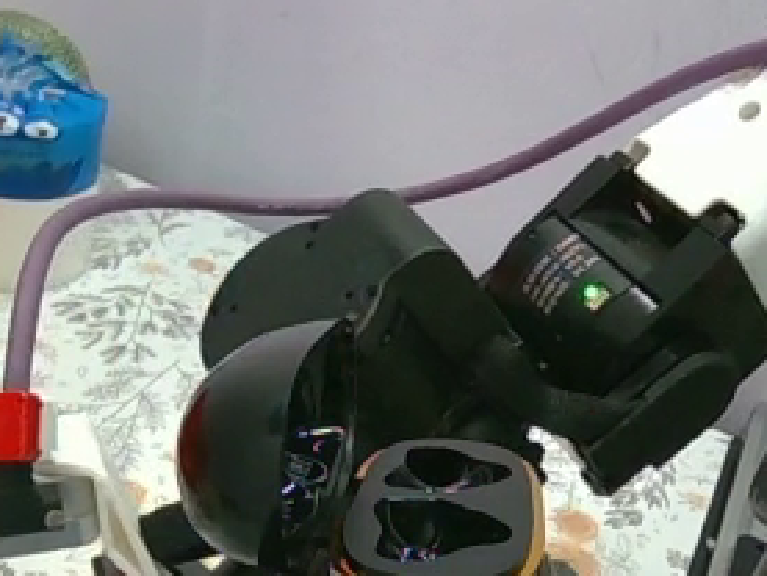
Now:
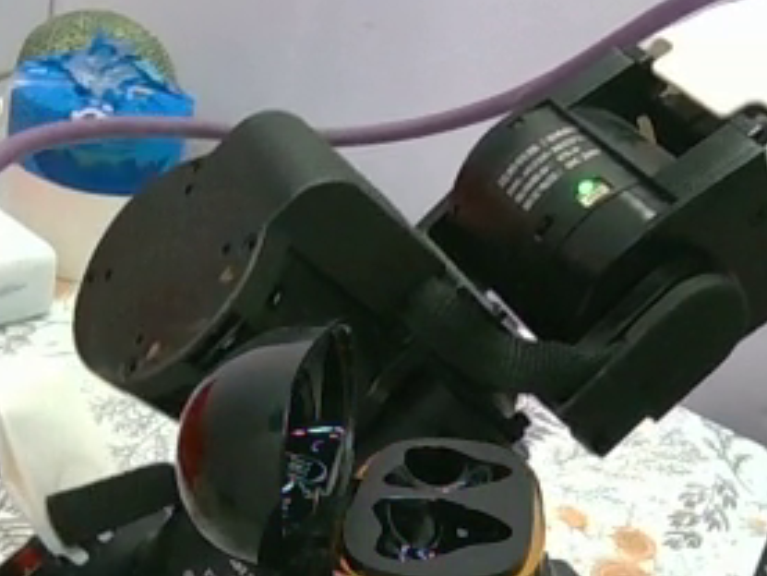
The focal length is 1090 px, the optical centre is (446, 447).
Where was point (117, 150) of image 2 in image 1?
[30, 154]
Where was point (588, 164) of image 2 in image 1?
moved
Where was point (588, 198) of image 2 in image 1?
moved
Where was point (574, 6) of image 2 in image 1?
out of view
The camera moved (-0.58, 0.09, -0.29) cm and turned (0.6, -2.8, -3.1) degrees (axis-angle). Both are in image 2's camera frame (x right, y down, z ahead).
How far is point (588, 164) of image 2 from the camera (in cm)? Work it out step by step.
Match in image 1: it moved, so can't triangulate
Estimated depth ~ 26.7 cm
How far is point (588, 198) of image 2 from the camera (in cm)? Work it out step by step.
Match in image 1: it moved, so can't triangulate
Estimated depth ~ 26.2 cm
